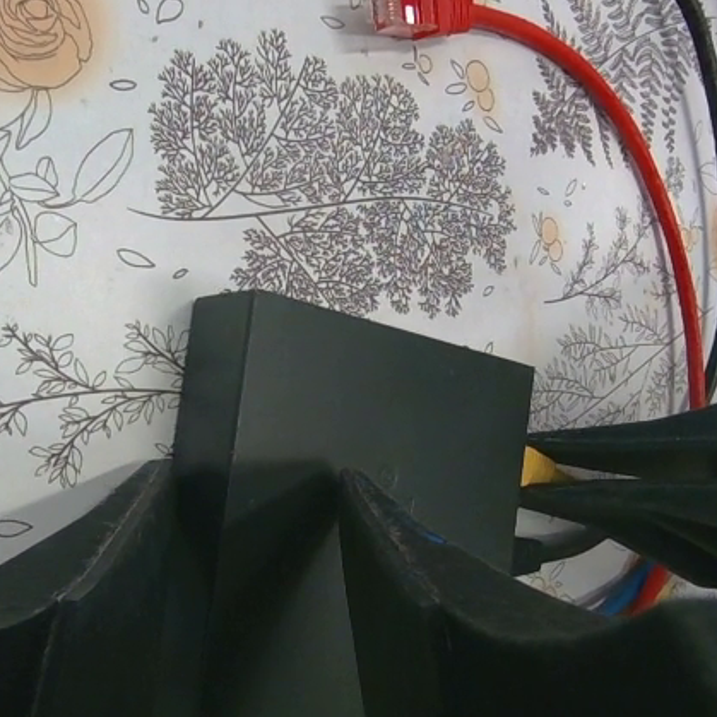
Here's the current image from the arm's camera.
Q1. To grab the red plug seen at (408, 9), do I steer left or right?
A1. Right.

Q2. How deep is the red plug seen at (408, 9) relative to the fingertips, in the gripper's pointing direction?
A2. About 11 centimetres.

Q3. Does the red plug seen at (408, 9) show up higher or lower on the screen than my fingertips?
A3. Higher.

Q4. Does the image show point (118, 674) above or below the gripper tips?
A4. Below.

